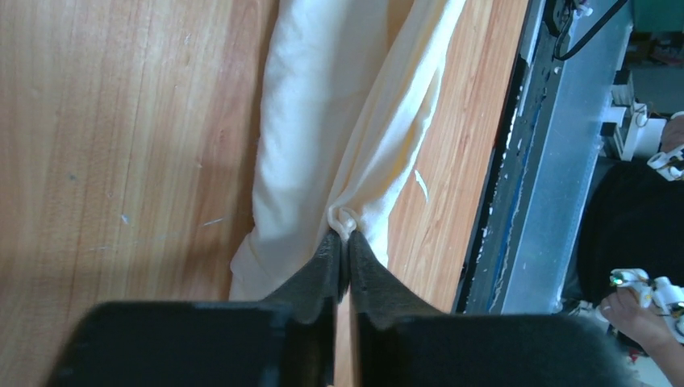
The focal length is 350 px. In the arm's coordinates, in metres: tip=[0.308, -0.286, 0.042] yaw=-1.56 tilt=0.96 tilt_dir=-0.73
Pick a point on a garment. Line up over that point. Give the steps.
Garment: at (357, 50)
Going straight down, the gripper lands at: (299, 220)
Offset right in the image ≈ 0.023 m
Offset up in the image ≈ 0.080 m
Image right, in the arm's axes = (cos(yaw), sin(yaw)) = (cos(-1.56), sin(-1.56)) = (0.011, -1.000)
Image up, in the arm's axes = (-sin(yaw), cos(yaw)) = (1.000, 0.011)
Move = offset right * image right + offset up * image up = 0.023 * (0.011, -1.000) + 0.080 * (1.000, 0.011) = (0.080, -0.022) m
Target = tip + move = (0.308, -0.286) + (0.080, -0.022) = (0.388, -0.308) m
Distance to move = sqrt(0.080^2 + (-0.022)^2) = 0.083 m
Lined up already (within 0.02 m)? 0.083 >= 0.02, so no
